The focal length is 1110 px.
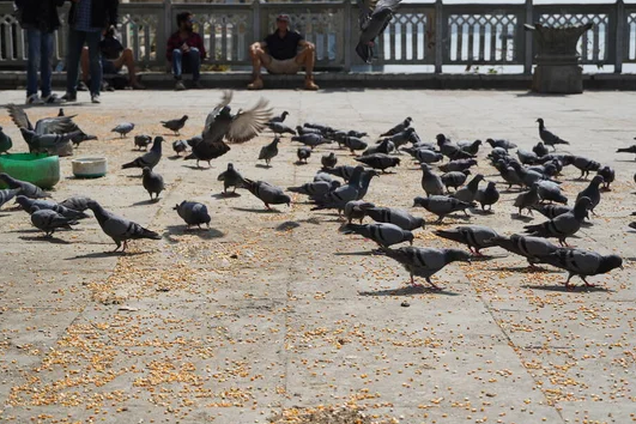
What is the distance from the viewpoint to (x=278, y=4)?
24.1m

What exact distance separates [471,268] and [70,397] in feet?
10.2

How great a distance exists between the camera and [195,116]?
1649cm

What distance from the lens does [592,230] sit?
319 inches

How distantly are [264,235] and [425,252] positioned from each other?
1.96 m

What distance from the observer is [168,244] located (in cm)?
752

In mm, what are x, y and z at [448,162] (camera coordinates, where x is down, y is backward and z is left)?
(-514, -11472, -1350)

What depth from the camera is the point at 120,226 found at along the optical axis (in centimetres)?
713

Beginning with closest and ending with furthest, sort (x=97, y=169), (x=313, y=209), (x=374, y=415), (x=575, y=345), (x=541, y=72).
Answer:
(x=374, y=415)
(x=575, y=345)
(x=313, y=209)
(x=97, y=169)
(x=541, y=72)

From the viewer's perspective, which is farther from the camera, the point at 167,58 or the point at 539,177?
the point at 167,58

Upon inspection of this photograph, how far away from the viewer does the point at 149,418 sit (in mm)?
4257

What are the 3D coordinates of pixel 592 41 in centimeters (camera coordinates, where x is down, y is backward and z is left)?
(-368, -2393, -592)

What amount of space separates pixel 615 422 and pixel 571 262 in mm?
2156

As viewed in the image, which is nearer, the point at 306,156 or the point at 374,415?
the point at 374,415

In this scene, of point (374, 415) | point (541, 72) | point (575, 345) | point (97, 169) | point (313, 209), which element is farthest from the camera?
point (541, 72)

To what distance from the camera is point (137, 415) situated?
14.1 feet

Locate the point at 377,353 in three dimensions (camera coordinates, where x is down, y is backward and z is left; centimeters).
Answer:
(64, -504, -27)

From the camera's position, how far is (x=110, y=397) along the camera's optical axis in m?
4.47

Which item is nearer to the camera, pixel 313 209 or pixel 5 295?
pixel 5 295

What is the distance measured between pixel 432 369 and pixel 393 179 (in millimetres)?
5934

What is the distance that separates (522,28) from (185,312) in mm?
19338

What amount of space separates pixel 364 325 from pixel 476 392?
3.51 feet

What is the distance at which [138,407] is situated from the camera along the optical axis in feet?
14.3
